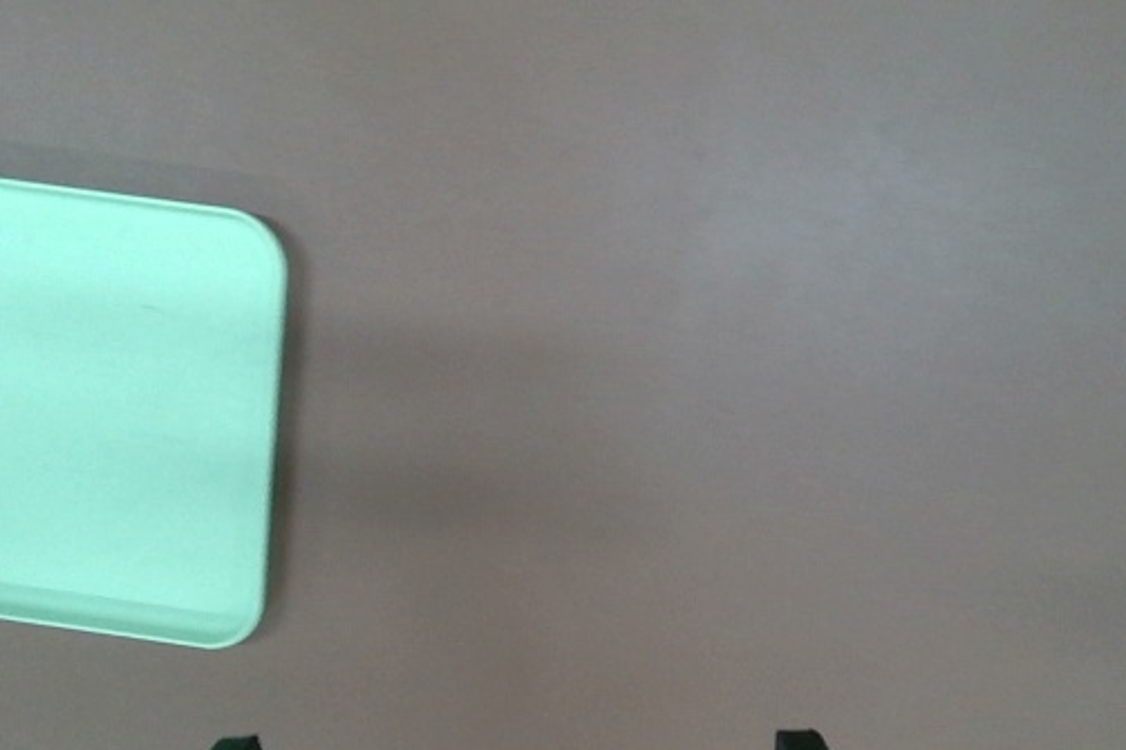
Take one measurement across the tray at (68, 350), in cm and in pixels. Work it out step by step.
Real size ~ 26.6 cm
Edges: (43, 623), (74, 192)
Size in the image = sqrt((74 - 43)**2 + (623 - 192)**2) = 432 px
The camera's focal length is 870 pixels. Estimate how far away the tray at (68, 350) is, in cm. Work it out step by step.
Distance from the camera = focal length * real size / size in the image = 870 * 26.6 / 432 = 53.6 cm
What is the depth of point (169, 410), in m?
0.510
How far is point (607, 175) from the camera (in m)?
0.476
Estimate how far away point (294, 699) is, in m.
0.547
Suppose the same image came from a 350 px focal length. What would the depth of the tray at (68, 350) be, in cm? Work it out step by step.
Distance from the camera = focal length * real size / size in the image = 350 * 26.6 / 432 = 21.6 cm
